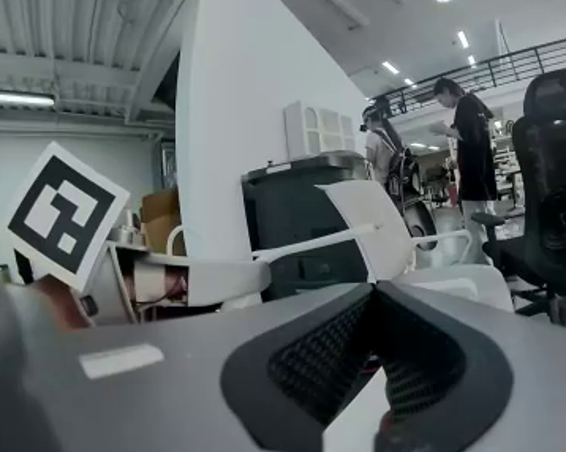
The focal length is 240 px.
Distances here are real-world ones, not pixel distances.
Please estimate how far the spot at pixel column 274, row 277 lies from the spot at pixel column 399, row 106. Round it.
roughly 628 cm

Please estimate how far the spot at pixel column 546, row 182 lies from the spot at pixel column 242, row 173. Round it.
roughly 129 cm

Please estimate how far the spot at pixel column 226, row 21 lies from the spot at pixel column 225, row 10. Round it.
roughly 8 cm

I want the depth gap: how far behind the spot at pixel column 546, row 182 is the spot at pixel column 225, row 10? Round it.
roughly 58 cm

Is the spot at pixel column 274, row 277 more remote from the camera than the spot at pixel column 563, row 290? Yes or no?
yes

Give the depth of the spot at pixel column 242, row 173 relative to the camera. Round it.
roughly 119 cm

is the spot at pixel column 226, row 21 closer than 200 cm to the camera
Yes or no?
yes

